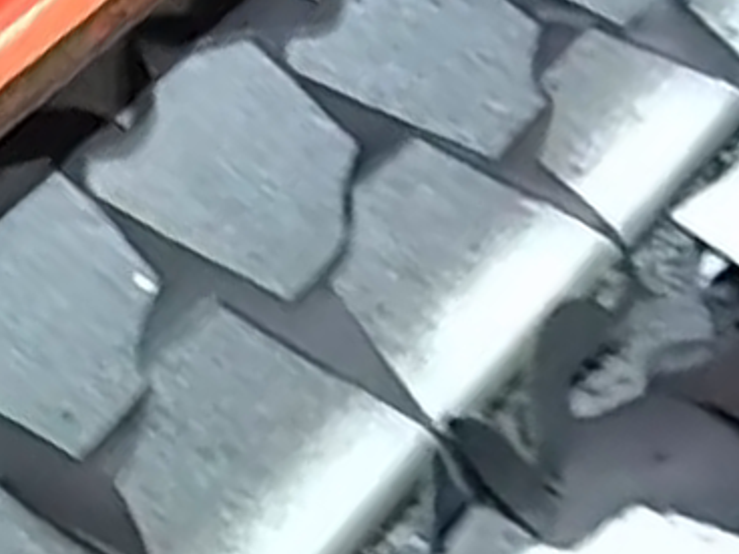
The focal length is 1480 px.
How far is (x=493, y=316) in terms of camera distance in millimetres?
570

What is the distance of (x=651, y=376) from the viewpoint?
23.30 inches

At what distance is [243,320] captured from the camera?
1.838ft

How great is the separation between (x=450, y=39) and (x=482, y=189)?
0.281ft

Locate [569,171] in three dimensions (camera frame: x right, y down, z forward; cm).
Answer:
(7.7, -4.2, 61.7)

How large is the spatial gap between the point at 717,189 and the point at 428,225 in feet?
0.441

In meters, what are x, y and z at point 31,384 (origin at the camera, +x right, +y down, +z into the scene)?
(-0.124, 0.040, 0.534)

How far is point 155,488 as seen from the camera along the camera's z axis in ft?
1.675

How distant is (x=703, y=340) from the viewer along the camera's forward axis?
23.81 inches

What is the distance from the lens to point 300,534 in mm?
505

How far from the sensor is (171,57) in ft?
2.136

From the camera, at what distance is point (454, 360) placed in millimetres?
556

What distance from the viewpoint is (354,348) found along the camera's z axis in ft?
1.813

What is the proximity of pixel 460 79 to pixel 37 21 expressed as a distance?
0.610ft

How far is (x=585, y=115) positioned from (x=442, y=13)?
0.269 feet

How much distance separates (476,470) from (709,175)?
19.1 cm

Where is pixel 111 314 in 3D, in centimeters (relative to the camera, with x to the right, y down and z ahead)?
(-9.8, 1.4, 55.8)
